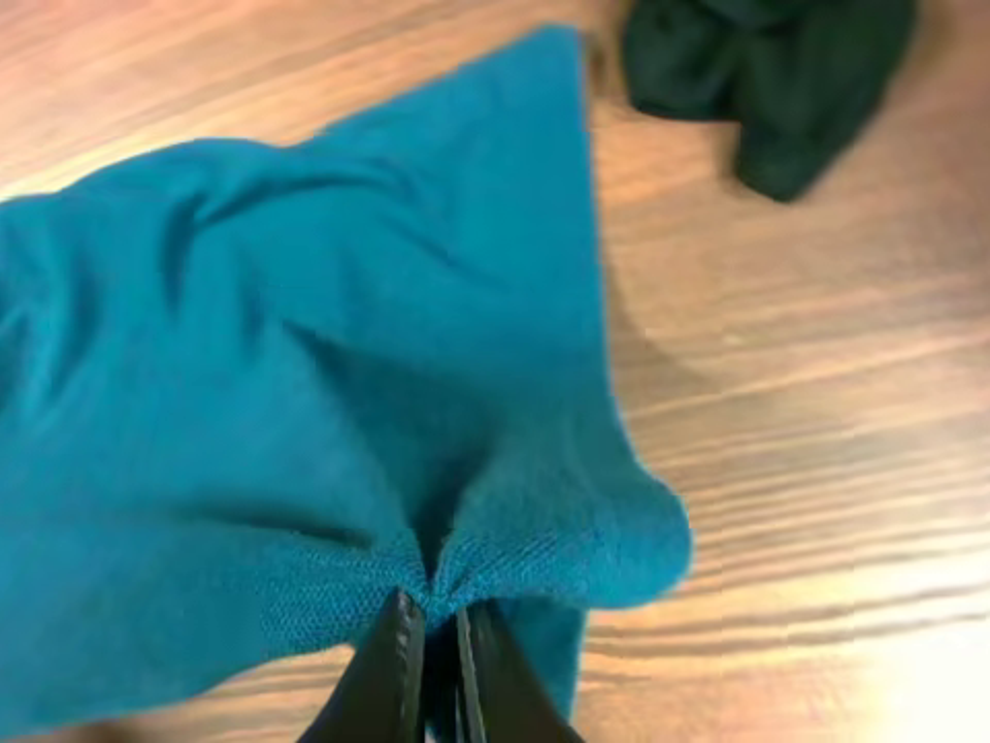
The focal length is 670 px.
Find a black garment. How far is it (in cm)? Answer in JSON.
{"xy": [780, 65], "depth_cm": 34.0}
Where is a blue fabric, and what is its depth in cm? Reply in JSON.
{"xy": [203, 389], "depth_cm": 42.9}
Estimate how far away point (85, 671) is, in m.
0.410
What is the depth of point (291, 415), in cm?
40.8
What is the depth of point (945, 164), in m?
0.350
